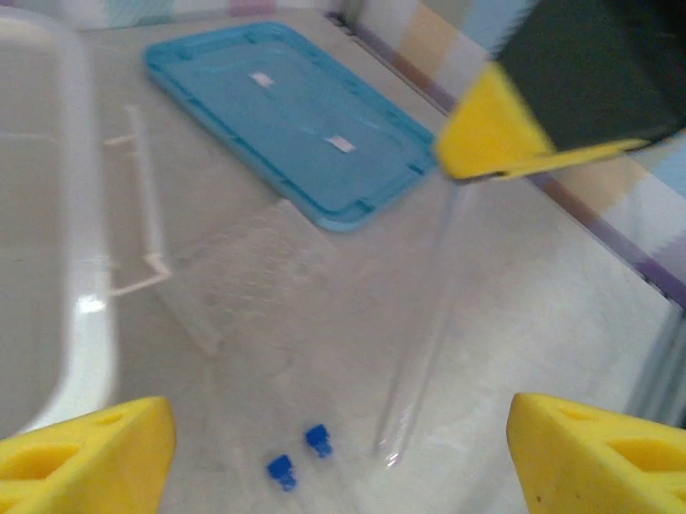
I need to know which of the flat blue lid at (289, 118) and the spot at pixel (190, 153) is farther from the camera.
The flat blue lid at (289, 118).

What's nearer the camera in this picture, the spot at pixel (205, 432) or the spot at pixel (472, 372)?
The spot at pixel (205, 432).

Which is farther out, the spot at pixel (267, 470) or the spot at pixel (461, 250)?
The spot at pixel (461, 250).

What is the depth value of the spot at pixel (353, 312)? Use cm.
Approx. 37.6 cm.

